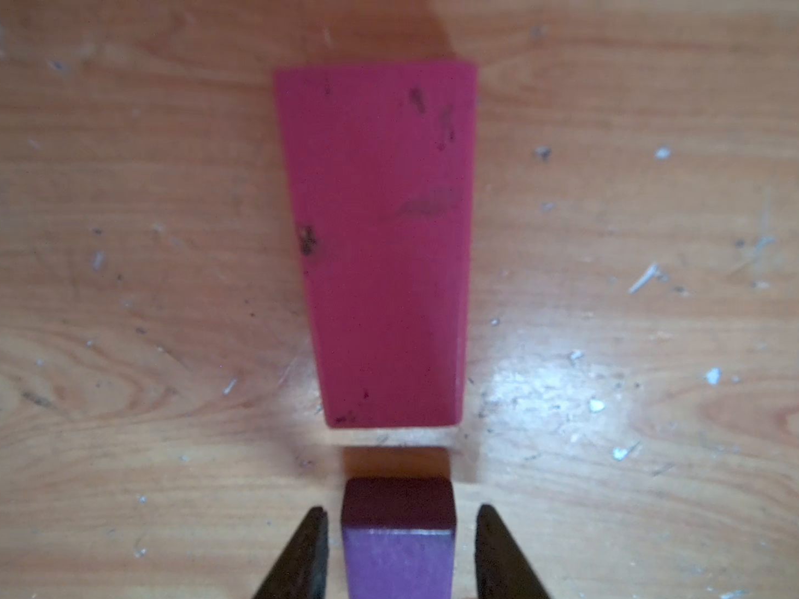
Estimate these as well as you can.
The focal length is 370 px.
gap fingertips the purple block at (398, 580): 1.3 centimeters
